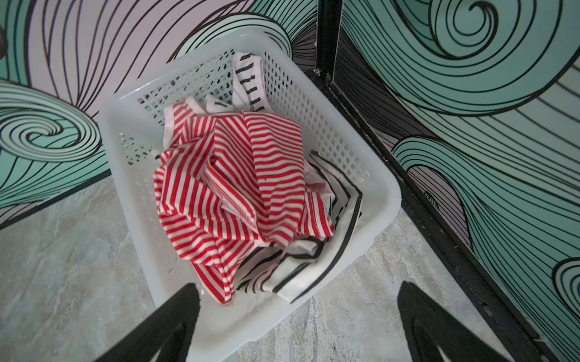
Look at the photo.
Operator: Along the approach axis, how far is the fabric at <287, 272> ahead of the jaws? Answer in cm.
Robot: Projected onto the approach axis, the distance from the fingertips to the fabric at <287, 272> comes to 6.8 cm.
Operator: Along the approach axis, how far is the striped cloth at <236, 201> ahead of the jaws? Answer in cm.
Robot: Projected onto the approach axis, the distance from the fingertips to the striped cloth at <236, 201> comes to 13.4 cm.
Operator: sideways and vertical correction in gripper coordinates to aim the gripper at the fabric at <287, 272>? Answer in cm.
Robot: In gripper coordinates, pointing the fingers straight at the fabric at <287, 272> calls for a shift of 0.8 cm to the left and 6.8 cm down.
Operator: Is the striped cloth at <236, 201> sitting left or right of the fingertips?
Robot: From the hand's current position, the striped cloth at <236, 201> is to the left.
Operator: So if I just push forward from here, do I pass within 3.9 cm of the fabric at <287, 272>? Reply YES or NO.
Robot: NO
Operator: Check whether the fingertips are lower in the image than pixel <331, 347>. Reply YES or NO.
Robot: NO.
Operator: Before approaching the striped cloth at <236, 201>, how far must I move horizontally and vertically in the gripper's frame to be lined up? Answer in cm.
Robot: In the gripper frame, pointing the fingers straight at the striped cloth at <236, 201> calls for a shift of 6.7 cm to the left and 3.9 cm down.
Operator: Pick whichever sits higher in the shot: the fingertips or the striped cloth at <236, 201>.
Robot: The striped cloth at <236, 201> is higher in the shot.
